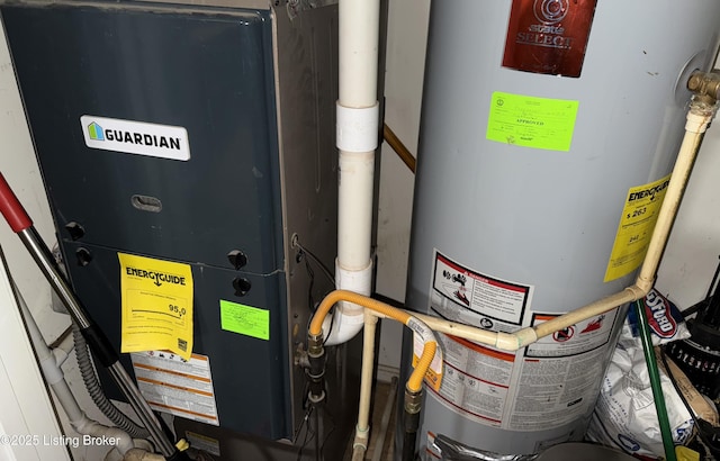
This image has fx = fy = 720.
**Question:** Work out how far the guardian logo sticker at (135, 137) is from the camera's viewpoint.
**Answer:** 124.2 cm.

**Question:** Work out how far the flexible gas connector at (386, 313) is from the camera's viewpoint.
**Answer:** 135.3 cm.

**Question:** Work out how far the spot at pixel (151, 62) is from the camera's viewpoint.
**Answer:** 117.6 cm.

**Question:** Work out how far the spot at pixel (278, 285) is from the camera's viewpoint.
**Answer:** 135.5 cm.

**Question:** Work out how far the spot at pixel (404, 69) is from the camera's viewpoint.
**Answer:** 174.5 cm.

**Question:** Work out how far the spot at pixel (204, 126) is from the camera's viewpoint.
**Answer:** 120.5 cm.

